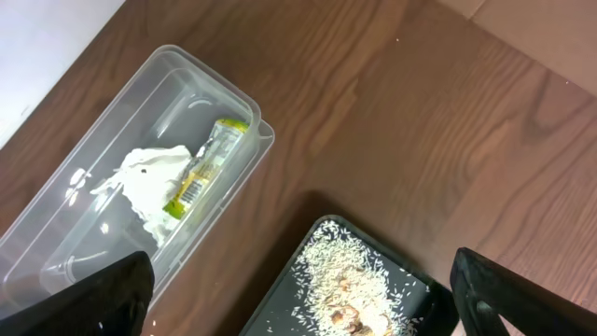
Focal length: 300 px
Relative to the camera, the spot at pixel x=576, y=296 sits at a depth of 36.2 centimeters.
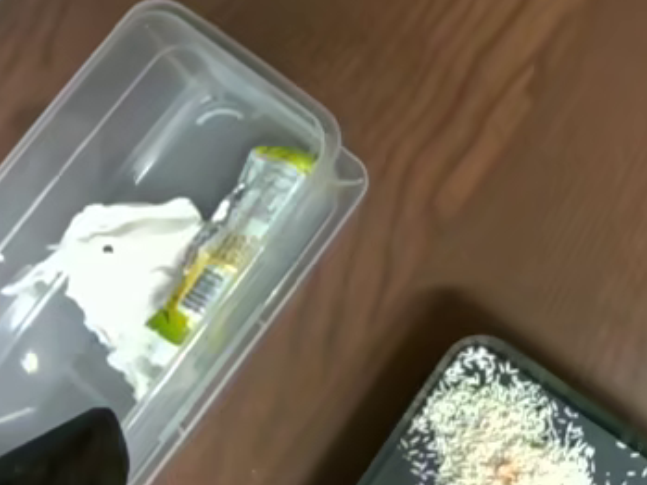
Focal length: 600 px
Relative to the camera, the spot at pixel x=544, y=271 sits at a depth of 37.1 centimeters.
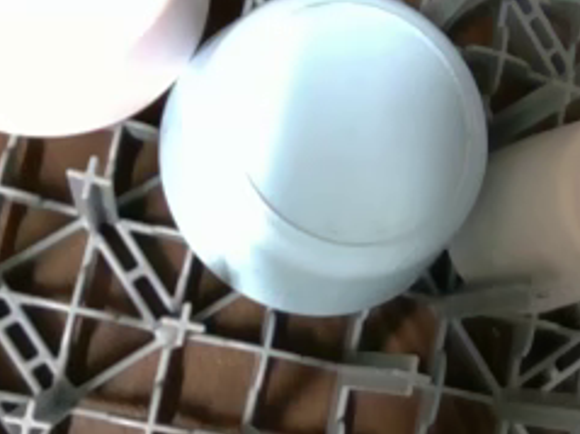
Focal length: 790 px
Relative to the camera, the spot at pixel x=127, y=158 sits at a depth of 32.4 centimeters.
